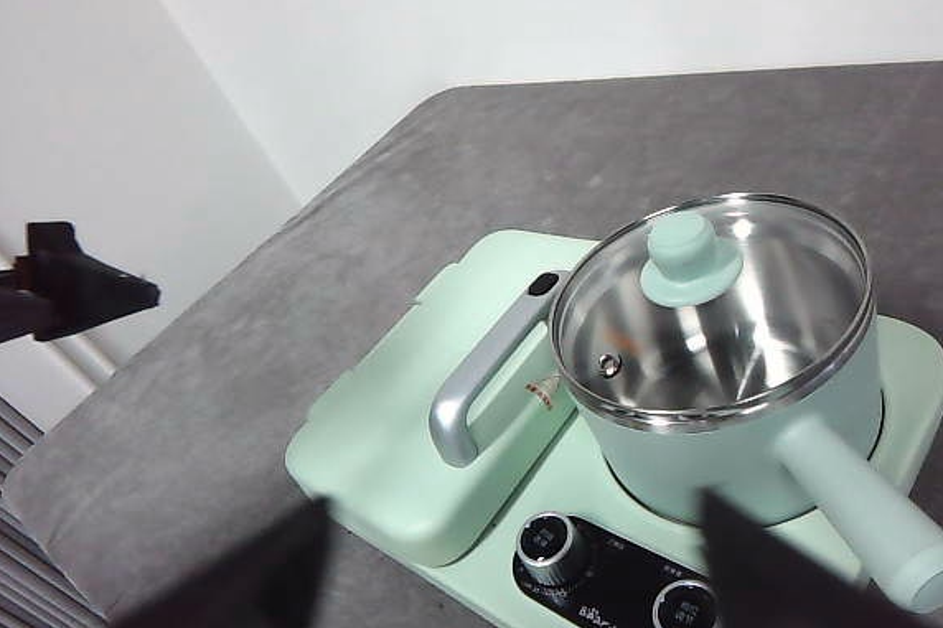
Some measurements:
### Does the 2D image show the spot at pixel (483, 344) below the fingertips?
No.

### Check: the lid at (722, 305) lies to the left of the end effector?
No.

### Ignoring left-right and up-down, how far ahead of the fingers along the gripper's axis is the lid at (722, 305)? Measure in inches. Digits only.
8.8

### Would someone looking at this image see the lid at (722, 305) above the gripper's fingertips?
Yes.

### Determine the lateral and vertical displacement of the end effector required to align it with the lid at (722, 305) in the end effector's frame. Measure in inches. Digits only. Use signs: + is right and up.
(3.9, -1.6)

